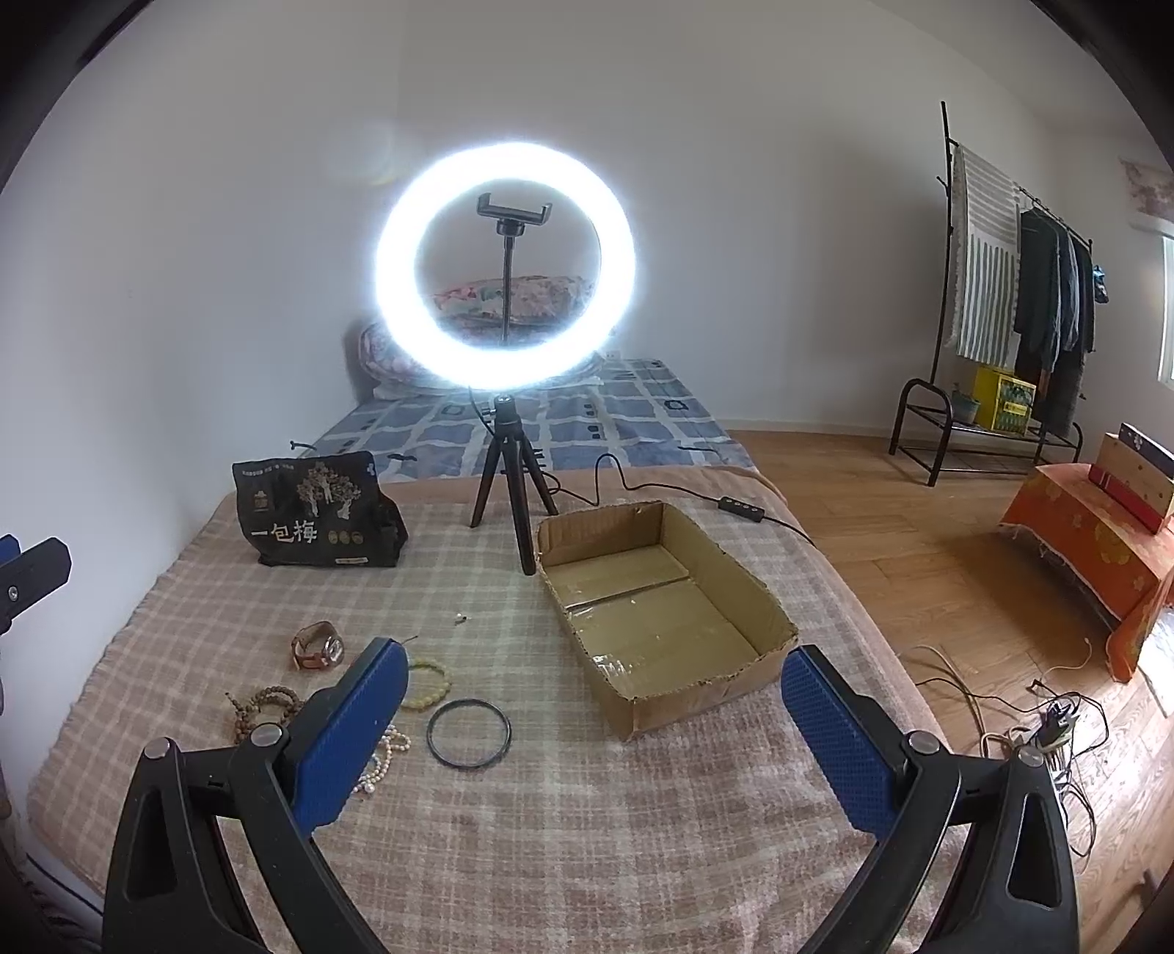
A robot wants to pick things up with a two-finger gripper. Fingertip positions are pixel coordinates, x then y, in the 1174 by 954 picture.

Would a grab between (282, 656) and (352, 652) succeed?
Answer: Yes

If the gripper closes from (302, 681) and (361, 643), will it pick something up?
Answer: No

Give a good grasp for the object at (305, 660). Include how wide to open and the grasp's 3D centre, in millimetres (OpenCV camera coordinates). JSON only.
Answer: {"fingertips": [[286, 664], [347, 631]], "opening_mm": 79, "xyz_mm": [-283, 142, 388]}

